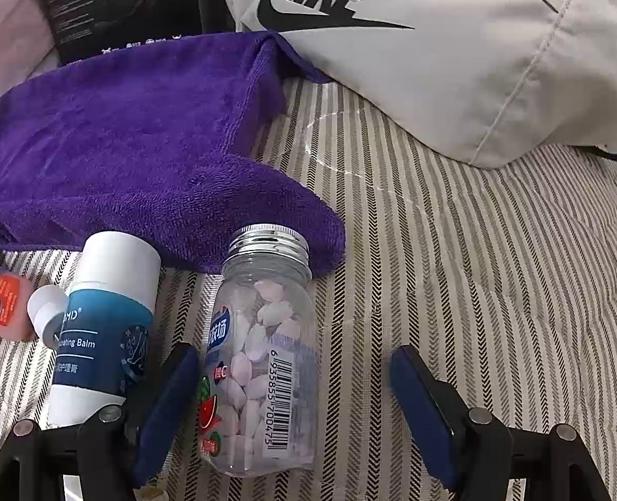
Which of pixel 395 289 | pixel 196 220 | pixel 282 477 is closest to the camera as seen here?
pixel 282 477

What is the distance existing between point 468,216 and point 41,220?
0.22m

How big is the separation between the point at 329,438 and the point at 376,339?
0.140ft

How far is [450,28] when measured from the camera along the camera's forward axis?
128mm

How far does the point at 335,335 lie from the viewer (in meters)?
0.12

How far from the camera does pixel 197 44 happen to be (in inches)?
8.97

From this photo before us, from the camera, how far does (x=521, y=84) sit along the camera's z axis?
0.411 ft

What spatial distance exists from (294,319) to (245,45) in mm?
228

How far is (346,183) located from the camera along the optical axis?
0.564 feet

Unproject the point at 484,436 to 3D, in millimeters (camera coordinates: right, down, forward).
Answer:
(44, 45, 61)

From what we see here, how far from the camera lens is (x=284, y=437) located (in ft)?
0.25

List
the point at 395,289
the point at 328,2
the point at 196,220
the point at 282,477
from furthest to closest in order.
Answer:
the point at 328,2, the point at 395,289, the point at 196,220, the point at 282,477

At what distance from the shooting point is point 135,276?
10.0 cm

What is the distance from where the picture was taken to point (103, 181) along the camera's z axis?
16.6 centimetres

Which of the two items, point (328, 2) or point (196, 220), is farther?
point (328, 2)

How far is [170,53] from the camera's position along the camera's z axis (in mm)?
231

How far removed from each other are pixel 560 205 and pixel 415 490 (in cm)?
20.5

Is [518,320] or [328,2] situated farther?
[328,2]

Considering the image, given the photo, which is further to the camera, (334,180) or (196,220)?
(334,180)

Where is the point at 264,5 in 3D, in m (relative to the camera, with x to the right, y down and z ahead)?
(-0.034, -0.202, 0.208)

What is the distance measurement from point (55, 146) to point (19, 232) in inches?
4.52

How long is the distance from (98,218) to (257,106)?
10.6 cm

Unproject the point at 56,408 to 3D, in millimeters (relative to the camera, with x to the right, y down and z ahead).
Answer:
(-78, 48, 68)
